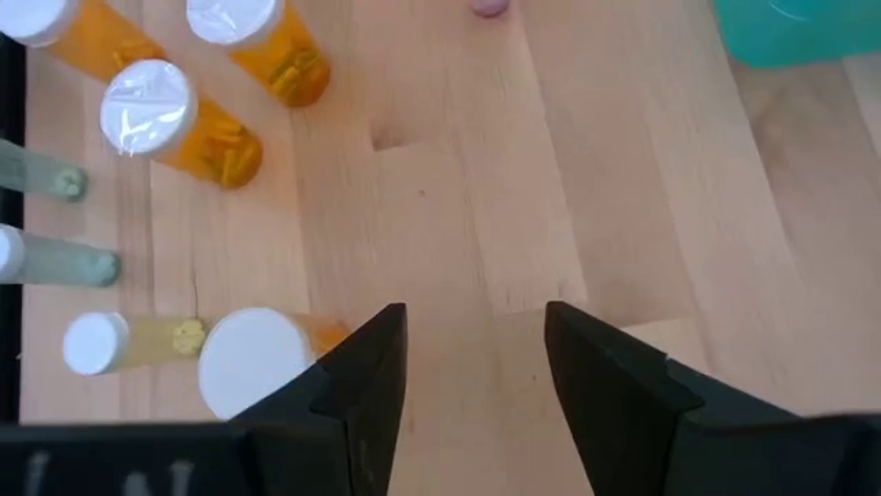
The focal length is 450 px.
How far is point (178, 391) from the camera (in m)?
0.242
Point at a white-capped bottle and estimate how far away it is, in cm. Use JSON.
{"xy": [114, 342], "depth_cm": 18.1}
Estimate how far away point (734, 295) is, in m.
0.204
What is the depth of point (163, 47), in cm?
28.1
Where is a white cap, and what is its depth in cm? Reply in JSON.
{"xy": [258, 356], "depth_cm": 16.7}
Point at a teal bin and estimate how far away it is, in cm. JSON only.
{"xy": [781, 33], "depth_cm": 19.4}
